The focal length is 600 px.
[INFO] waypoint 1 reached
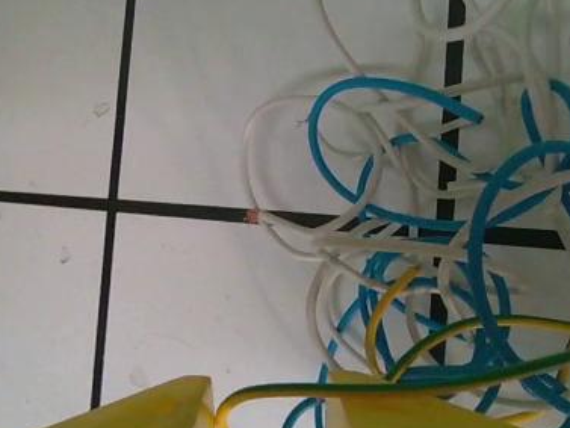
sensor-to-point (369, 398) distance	8.2 cm
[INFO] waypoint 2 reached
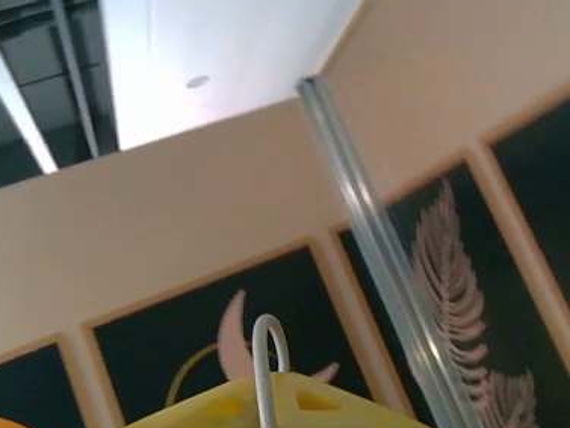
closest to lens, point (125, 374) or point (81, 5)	point (125, 374)
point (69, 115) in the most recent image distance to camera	436.1 cm
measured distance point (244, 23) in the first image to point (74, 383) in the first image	12.1 cm
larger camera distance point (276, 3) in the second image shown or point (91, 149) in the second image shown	point (91, 149) in the second image shown
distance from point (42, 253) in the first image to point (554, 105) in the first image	15.6 cm
